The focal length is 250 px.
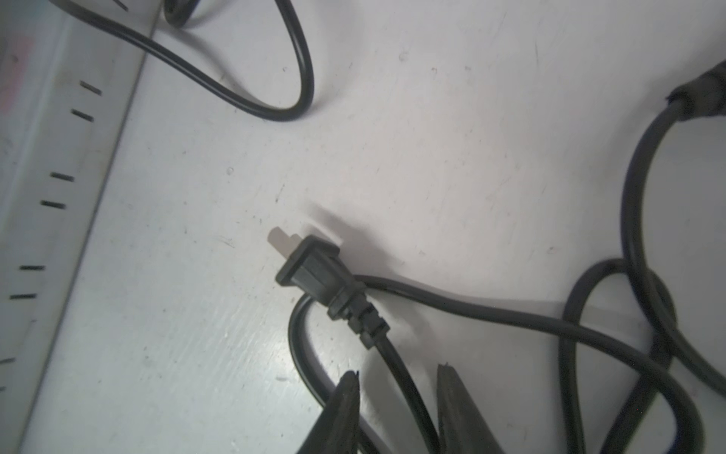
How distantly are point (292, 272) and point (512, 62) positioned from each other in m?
0.119

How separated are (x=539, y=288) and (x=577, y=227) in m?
0.026

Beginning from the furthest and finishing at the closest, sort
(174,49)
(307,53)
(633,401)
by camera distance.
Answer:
(174,49), (307,53), (633,401)

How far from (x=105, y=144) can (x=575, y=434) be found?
0.748ft

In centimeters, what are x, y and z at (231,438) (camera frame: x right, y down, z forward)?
(-6.5, 8.2, 11.0)

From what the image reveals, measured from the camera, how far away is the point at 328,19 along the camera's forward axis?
4.80 inches

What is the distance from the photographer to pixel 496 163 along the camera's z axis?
0.340 feet

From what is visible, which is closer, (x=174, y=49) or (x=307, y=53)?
(x=307, y=53)

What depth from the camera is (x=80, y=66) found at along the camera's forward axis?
11.1 centimetres

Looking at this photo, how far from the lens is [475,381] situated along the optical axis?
0.096 m

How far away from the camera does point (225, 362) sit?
0.114 metres

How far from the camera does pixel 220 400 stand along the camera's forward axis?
112mm

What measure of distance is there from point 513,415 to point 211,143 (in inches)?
6.71

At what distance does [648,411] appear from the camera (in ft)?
0.278

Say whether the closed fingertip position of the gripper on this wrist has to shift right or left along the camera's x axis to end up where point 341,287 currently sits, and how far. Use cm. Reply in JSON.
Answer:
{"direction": "left", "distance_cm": 1.9}

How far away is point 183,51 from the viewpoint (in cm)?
13.1

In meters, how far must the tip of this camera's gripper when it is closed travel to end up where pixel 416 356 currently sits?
0.013

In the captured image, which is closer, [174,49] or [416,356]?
[416,356]

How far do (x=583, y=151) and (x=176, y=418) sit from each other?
20.3 cm

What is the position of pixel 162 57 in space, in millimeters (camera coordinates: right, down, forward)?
(-100, -76, 115)

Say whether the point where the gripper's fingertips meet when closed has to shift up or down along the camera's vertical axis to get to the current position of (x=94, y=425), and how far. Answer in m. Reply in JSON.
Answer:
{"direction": "down", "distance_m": 0.032}

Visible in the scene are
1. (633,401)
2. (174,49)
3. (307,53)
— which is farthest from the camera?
(174,49)

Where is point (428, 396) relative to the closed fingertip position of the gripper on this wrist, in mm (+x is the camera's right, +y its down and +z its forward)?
(13, 7, 4)

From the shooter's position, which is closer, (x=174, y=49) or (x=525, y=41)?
(x=525, y=41)

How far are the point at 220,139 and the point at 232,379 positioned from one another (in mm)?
105

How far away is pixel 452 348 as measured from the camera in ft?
0.325

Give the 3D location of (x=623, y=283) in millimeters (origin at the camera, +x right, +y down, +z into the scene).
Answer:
(87, 16, 91)
